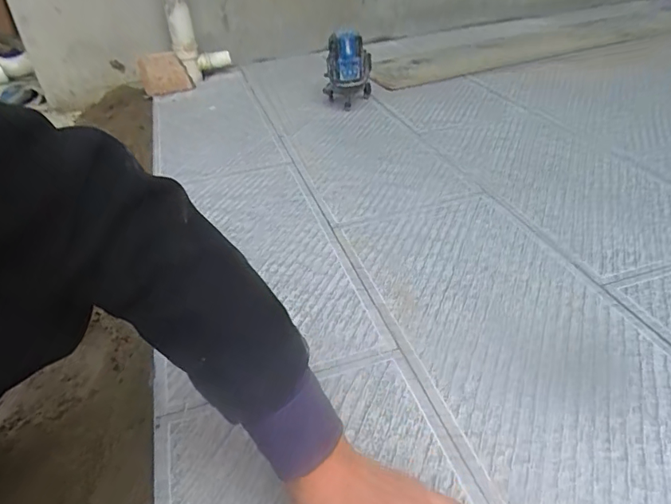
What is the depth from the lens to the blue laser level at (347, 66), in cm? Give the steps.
Edges: (353, 31), (345, 109)
Real span across the view: about 21.1 cm
Span in pixels = sqrt((353 - 345)^2 + (109 - 31)^2) = 78 px
Focal length: about 500 px
Distance = focal length * real span / span in pixels = 500 * 21.1 / 78 = 135.3 cm
